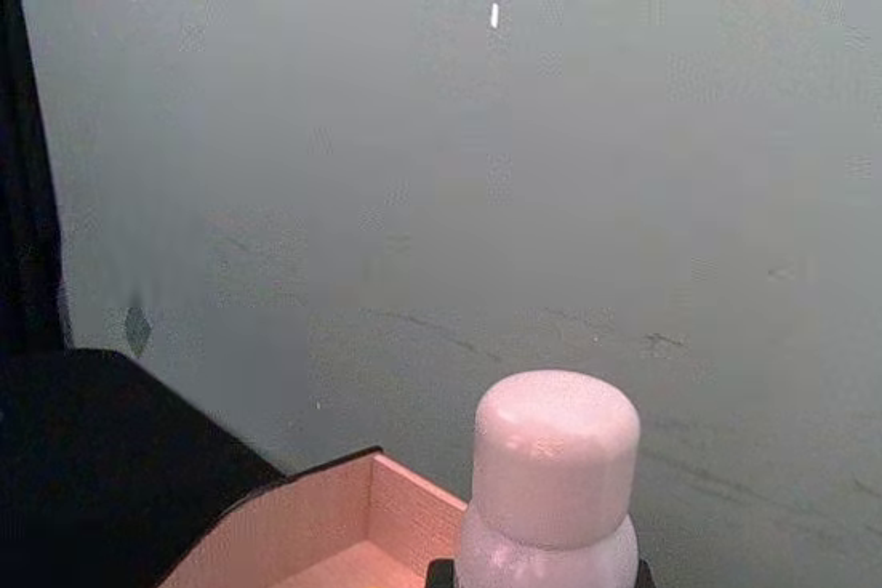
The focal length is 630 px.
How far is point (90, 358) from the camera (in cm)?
72.4
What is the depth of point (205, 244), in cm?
57.7
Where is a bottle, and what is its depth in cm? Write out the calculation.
Pixel: (546, 559)
Endpoints: (460, 541), (636, 543)
Apparent size = sqrt((636 - 460)^2 + (543 - 541)^2) = 176 px
Physical size ≈ 3.7 cm
Distance = focal length * physical size / apparent size = 630 * 3.7 / 176 = 13.2 cm
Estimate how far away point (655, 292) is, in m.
0.308
